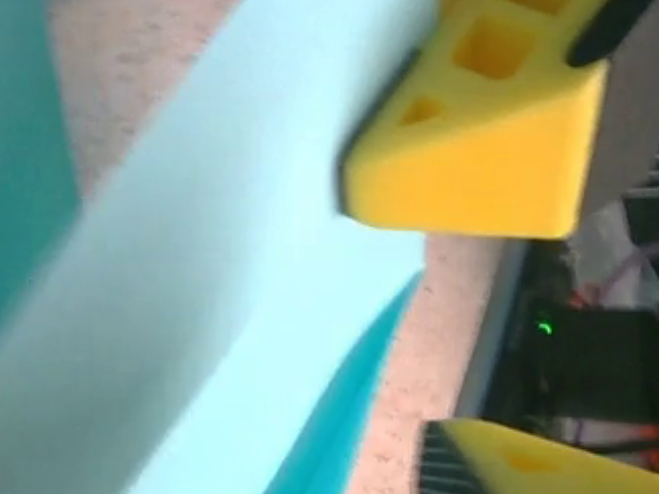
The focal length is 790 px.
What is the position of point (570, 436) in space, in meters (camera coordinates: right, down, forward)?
(0.131, 0.103, 0.469)

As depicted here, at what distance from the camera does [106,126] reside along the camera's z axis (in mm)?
186

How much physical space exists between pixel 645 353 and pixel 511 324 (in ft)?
0.213

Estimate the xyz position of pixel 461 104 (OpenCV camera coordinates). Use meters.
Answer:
(0.019, -0.021, 0.115)

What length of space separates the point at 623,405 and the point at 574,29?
35.0 cm

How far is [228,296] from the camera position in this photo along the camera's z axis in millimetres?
102

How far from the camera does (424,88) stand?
11.7 centimetres

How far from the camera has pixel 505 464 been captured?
0.082 metres

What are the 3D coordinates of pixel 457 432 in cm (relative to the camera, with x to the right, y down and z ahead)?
(1.3, 1.9, 8.8)

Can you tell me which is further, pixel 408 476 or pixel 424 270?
pixel 424 270

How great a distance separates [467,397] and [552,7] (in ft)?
0.973

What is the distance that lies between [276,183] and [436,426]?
35 mm

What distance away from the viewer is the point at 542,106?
0.367 feet

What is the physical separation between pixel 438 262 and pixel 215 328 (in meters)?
0.279

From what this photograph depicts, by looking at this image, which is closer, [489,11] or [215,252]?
[215,252]

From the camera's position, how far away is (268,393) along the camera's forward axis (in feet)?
0.409

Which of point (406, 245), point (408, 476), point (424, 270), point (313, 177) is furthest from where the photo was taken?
point (424, 270)

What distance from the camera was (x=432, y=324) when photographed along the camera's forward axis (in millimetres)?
363

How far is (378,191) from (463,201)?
13mm

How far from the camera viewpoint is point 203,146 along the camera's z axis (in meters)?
0.085

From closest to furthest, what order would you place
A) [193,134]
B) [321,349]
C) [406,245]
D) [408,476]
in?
1. [193,134]
2. [321,349]
3. [406,245]
4. [408,476]

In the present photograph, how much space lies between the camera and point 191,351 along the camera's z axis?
9.7 centimetres
